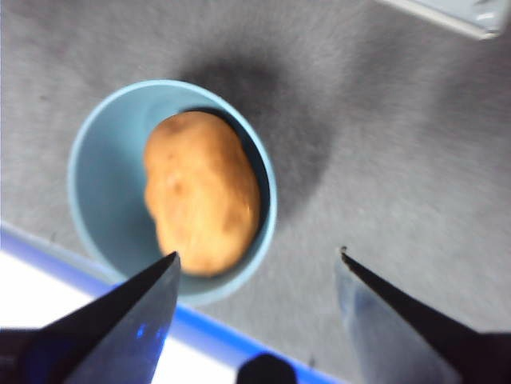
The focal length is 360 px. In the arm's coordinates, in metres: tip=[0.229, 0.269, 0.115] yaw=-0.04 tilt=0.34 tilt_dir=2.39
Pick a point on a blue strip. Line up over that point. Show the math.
Blue strip: at (192, 328)
Where the gripper would land: (303, 207)
Error right in the image: about -0.085 m
Error up in the image: about -0.102 m
Image right, in the arm's axes = (cos(yaw), sin(yaw)) = (cos(-0.04), sin(-0.04)) = (0.999, -0.040)
Image up, in the arm's axes = (-sin(yaw), cos(yaw)) = (0.040, 0.999)
Move = error right * image right + error up * image up = -0.085 * (0.999, -0.040) + (-0.102) * (0.040, 0.999) = (-0.089, -0.098) m
Target = tip + move = (0.229, 0.269) + (-0.089, -0.098) = (0.140, 0.171) m
Length of the move = sqrt((-0.089)^2 + (-0.098)^2) = 0.132 m
Lined up to begin with (within 0.02 m)? 0.132 >= 0.02, so no
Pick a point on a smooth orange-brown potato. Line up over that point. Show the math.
Smooth orange-brown potato: at (203, 188)
Where the gripper would land: (303, 207)
Error right in the image: about -0.046 m
Error up in the image: about 0.018 m
Image right, in the arm's axes = (cos(yaw), sin(yaw)) = (cos(-0.04), sin(-0.04)) = (0.999, -0.040)
Image up, in the arm's axes = (-sin(yaw), cos(yaw)) = (0.040, 0.999)
Move = error right * image right + error up * image up = -0.046 * (0.999, -0.040) + 0.018 * (0.040, 0.999) = (-0.045, 0.020) m
Target = tip + move = (0.229, 0.269) + (-0.045, 0.020) = (0.184, 0.289) m
Length of the move = sqrt((-0.045)^2 + 0.020^2) = 0.049 m
Lined up to begin with (within 0.02 m)? 0.049 >= 0.02, so no
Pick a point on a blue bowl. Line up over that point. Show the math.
Blue bowl: at (114, 224)
Where the gripper would land: (303, 207)
Error right in the image: about -0.114 m
Error up in the image: about -0.011 m
Image right, in the arm's axes = (cos(yaw), sin(yaw)) = (cos(-0.04), sin(-0.04)) = (0.999, -0.040)
Image up, in the arm's axes = (-sin(yaw), cos(yaw)) = (0.040, 0.999)
Move = error right * image right + error up * image up = -0.114 * (0.999, -0.040) + (-0.011) * (0.040, 0.999) = (-0.114, -0.006) m
Target = tip + move = (0.229, 0.269) + (-0.114, -0.006) = (0.115, 0.263) m
Length of the move = sqrt((-0.114)^2 + (-0.006)^2) = 0.114 m
Lined up to begin with (within 0.02 m)? 0.114 >= 0.02, so no
